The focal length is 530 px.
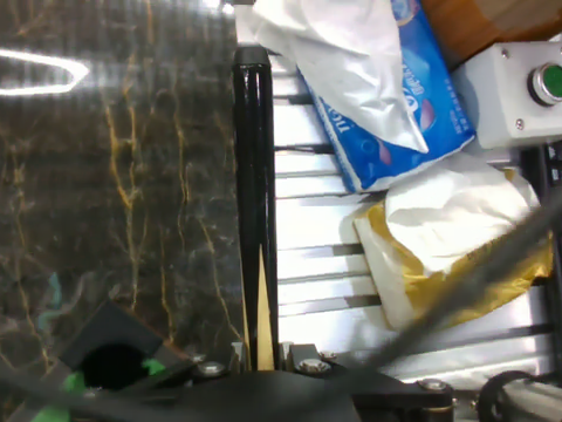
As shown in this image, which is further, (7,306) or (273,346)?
(7,306)

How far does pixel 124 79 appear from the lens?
372mm

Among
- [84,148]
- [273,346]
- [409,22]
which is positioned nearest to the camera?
[273,346]

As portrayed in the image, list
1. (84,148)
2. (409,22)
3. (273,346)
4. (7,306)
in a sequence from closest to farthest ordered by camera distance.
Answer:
(273,346) < (7,306) < (84,148) < (409,22)

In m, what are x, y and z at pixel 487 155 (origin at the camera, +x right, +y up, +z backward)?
(0.171, 0.046, -0.442)

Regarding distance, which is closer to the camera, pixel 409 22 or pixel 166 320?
pixel 166 320

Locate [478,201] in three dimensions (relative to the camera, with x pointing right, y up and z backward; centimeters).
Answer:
(14.7, 0.7, -39.7)

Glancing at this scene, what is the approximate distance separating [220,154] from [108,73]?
3.77 inches

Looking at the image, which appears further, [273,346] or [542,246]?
[542,246]

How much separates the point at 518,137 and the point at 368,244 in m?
0.129

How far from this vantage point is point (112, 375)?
0.289m

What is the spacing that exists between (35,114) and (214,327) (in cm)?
18.8

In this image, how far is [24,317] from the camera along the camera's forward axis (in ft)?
1.102

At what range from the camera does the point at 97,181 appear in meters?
0.358

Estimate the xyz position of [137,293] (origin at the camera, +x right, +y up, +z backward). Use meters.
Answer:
(-0.097, -0.056, -0.356)

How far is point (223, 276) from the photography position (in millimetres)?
374

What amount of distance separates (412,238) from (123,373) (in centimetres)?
20.7

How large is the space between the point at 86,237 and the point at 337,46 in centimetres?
21.4

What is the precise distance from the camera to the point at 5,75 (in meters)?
0.349

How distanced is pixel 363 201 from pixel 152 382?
0.304 metres

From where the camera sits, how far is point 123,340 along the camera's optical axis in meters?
0.283

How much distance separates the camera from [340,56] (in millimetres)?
368

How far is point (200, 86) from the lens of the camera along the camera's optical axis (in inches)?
15.22
